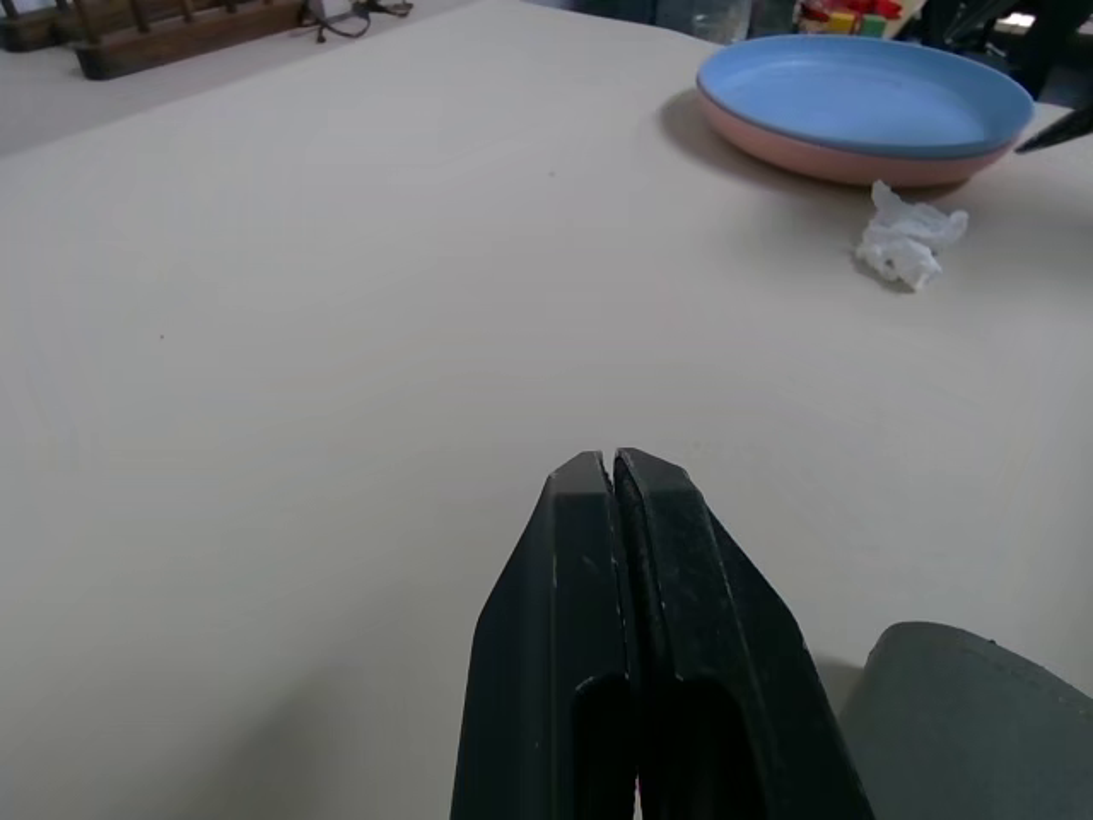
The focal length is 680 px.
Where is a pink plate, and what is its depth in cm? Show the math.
Position in the image: (803, 156)
Edge pixels: (702, 99), (1028, 124)
Apparent size = sqrt((1028 - 702)^2 + (124 - 99)^2) = 327 px
Actual size ≈ 16.7 cm
Distance from the camera = focal length * actual size / apparent size = 680 * 16.7 / 327 = 34.7 cm
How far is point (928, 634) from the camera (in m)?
0.146
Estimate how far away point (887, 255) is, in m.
0.299
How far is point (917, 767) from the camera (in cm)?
12.5
